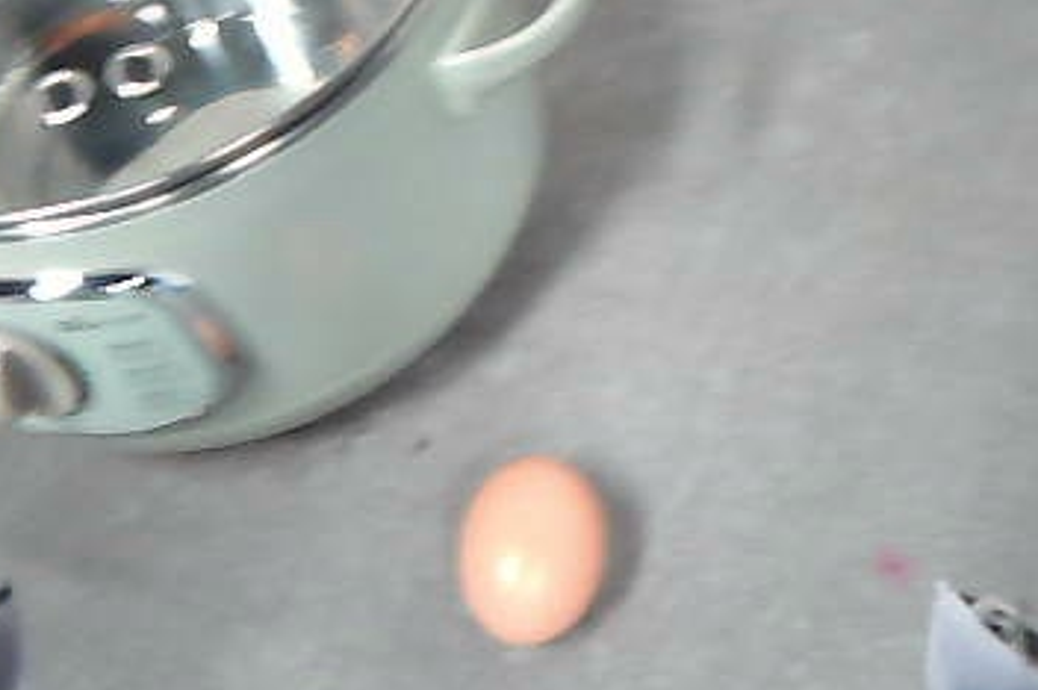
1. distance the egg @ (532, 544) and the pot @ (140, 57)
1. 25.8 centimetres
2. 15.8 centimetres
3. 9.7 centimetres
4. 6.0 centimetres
1
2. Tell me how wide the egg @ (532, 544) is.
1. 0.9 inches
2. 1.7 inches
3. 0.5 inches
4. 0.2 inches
2
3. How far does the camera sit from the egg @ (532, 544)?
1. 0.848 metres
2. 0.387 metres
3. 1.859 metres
2
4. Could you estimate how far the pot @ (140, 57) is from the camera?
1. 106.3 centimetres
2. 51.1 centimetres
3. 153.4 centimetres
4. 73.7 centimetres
2
